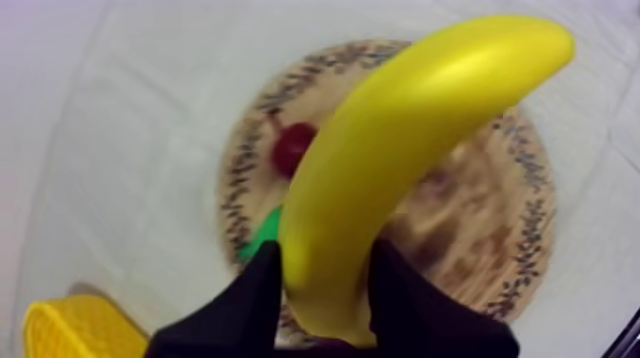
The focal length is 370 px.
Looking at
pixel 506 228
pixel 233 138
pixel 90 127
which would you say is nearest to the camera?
pixel 506 228

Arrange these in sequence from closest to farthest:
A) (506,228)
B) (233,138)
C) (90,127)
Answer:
1. (506,228)
2. (233,138)
3. (90,127)

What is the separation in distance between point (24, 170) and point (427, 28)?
1.999 ft

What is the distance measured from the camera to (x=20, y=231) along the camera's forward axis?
0.479 meters

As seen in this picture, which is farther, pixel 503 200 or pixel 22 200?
pixel 22 200

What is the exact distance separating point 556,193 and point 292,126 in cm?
25.1

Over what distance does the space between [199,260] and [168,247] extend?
0.045 metres

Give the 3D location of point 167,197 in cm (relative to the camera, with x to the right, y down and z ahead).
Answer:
(-17.4, 1.8, 39.5)

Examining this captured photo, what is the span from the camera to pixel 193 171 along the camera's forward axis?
0.385 metres

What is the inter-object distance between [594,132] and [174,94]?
443 mm

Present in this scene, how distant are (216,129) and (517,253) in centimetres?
32.1

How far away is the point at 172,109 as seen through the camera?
0.388 m

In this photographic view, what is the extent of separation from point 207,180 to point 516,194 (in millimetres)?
308

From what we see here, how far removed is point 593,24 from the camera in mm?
268

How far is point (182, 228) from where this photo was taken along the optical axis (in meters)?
0.393

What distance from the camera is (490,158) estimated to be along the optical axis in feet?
0.983

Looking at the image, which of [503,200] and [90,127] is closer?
[503,200]

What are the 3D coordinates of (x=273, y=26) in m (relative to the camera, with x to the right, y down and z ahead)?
(-0.048, -0.161, 0.356)

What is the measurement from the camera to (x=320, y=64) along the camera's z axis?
0.338 m

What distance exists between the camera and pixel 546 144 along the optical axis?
0.292 m

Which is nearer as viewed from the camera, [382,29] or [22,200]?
[382,29]

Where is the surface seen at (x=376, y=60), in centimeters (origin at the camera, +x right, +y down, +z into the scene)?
(5.2, -11.2, 32.5)

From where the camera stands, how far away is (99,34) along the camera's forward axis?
41.2cm
